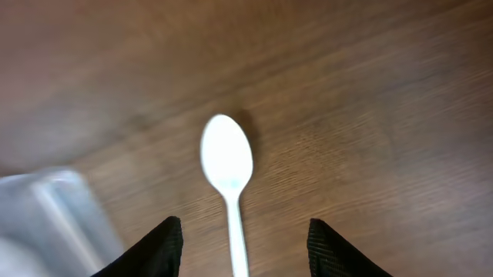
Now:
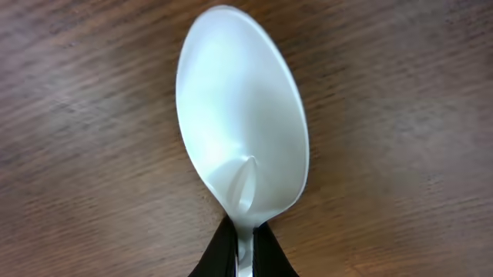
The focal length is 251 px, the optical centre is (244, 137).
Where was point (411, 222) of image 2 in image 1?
[344, 209]
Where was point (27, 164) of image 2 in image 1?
[173, 173]
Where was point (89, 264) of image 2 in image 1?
[186, 227]
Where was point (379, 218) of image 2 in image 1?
[327, 206]
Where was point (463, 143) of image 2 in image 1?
[357, 167]
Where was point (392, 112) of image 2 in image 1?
[321, 153]
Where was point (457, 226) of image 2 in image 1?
[370, 213]
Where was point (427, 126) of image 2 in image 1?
[338, 159]
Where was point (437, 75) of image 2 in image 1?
[336, 138]
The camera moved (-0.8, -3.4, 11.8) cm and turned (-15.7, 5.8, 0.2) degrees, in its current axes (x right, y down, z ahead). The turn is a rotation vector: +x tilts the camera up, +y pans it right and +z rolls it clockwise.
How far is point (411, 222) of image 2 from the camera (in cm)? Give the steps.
In image 1: (344, 209)
Lens distortion: small
With the camera's turn undone = (344, 209) rotated by (15.7, -5.8, -0.2) degrees = (312, 137)
Parallax in x = 312 − 411 = -99 px
Pixels from centre = 312 − 244 = 68 px
Depth = (focal length × move right − pixels from centre × move ahead) ÷ parallax = (251 × (-0.8) − 68 × 11.8) ÷ (-99) = (-200.8 − 802.4) ÷ (-99) = -1003.2 ÷ (-99) = 10.1 cm
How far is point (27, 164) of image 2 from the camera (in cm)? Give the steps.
In image 1: (173, 173)
Lens distortion: small
With the camera's turn undone = (173, 173) rotated by (15.7, -5.8, -0.2) degrees = (145, 104)
Parallax in x = 145 − 27 = 118 px
Pixels from centre = 145 − 244 = -99 px
Depth = (focal length × move right − pixels from centre × move ahead) ÷ parallax = (251 × (-0.8) − (-99) × 11.8) ÷ 118 = (-200.8 − (-1168.2)) ÷ 118 = 967.4 ÷ 118 = 8.2 cm
